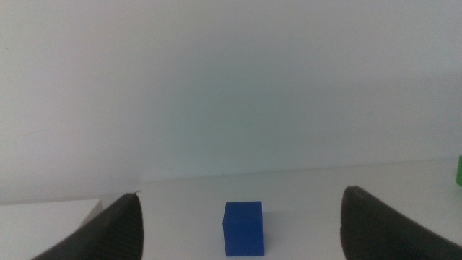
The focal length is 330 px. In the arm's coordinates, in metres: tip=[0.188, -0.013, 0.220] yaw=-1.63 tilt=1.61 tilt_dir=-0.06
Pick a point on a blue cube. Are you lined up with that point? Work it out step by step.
Blue cube: pixel (242, 227)
Where the gripper would land if lowered vertically: below the image
Error right in the image: about 0.003 m
Error up in the image: about 0.248 m
Image right, in the arm's axes = (cos(yaw), sin(yaw)) = (cos(-1.63), sin(-1.63)) = (-0.059, -0.998)
Image up, in the arm's axes = (-sin(yaw), cos(yaw)) = (0.998, -0.059)
Move = error right * image right + error up * image up = 0.003 * (-0.059, -0.998) + 0.248 * (0.998, -0.059) = (0.247, -0.018) m
New position = tip + move = (0.188, -0.013) + (0.247, -0.018) = (0.435, -0.031) m
Length of the move = sqrt(0.247^2 + (-0.018)^2) = 0.248 m
Lined up (within 0.02 m)? 0.248 >= 0.02, so no
